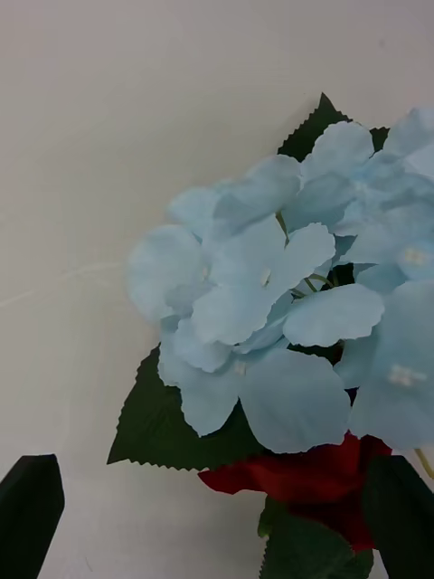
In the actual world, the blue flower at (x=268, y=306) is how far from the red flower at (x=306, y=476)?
The red flower at (x=306, y=476) lies at a distance from the blue flower at (x=268, y=306) of about 7.1 centimeters.

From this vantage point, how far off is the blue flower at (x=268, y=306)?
The depth of the blue flower at (x=268, y=306) is 11.1 centimeters.

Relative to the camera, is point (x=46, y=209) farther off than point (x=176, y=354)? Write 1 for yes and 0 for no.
1

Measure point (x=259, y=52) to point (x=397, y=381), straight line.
A straight line from point (x=259, y=52) to point (x=397, y=381) would be 19.3 centimeters long.

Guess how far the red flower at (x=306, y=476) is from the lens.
The distance between the camera and the red flower at (x=306, y=476) comes out to 13.3 centimeters.

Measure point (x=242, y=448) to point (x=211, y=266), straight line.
The segment joining point (x=242, y=448) and point (x=211, y=266) has a length of 6.8 centimeters.

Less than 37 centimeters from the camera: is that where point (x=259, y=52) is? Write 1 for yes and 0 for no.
1

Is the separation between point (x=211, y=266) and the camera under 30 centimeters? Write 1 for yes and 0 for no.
1

